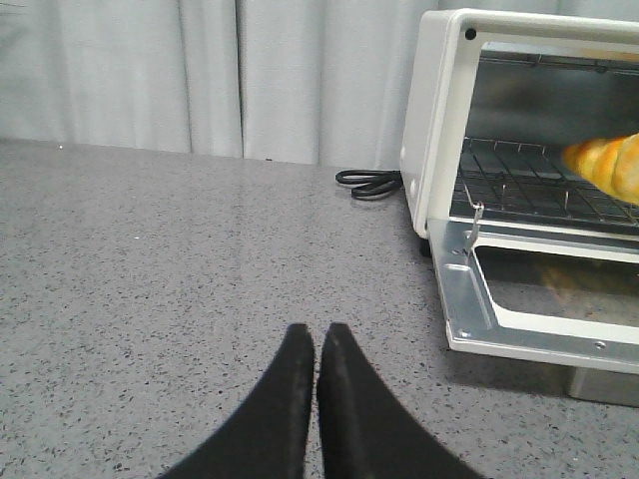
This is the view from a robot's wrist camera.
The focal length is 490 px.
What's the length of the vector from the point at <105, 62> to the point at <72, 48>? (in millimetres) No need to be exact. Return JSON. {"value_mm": 44}
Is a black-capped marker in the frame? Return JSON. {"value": false}
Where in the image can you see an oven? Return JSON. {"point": [432, 111]}
